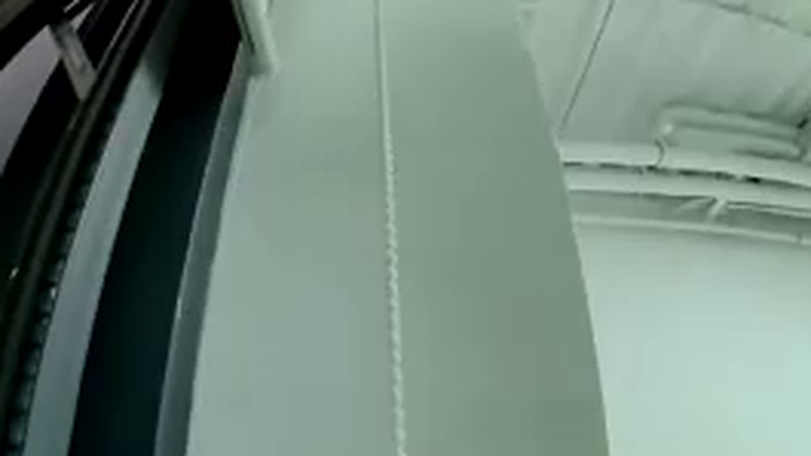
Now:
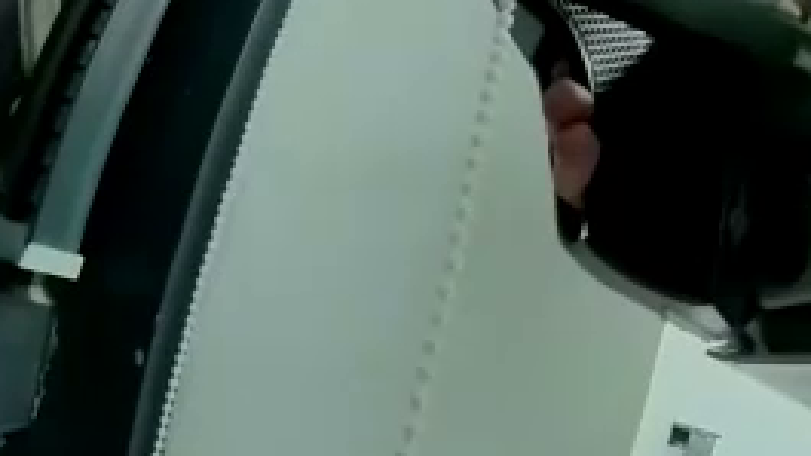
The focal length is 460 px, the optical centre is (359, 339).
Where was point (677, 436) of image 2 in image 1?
out of view
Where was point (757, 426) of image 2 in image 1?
out of view
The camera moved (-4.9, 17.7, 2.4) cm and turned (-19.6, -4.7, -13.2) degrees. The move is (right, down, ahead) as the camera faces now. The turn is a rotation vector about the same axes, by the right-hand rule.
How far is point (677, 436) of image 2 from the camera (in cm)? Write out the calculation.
Match in image 1: out of view, so can't triangulate
Depth by eye ≈ 156.6 cm
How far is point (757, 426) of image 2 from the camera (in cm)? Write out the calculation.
Match in image 1: out of view, so can't triangulate
Depth by eye ≈ 152.4 cm
